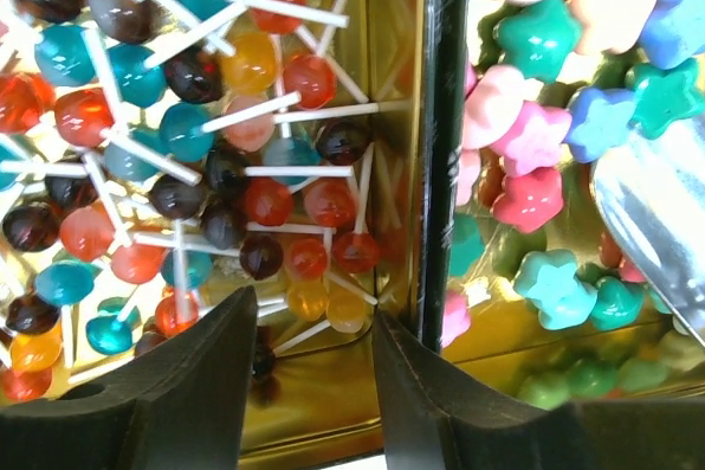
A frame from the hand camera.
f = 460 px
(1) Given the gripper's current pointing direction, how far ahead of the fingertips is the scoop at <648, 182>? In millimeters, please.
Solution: Approx. 36 millimeters
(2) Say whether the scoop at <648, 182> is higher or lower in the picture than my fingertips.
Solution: Higher
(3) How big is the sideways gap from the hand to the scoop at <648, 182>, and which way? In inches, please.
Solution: Right: 4.4 inches
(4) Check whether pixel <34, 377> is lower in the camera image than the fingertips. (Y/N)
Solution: Y
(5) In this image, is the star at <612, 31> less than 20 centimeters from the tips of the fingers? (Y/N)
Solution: Y
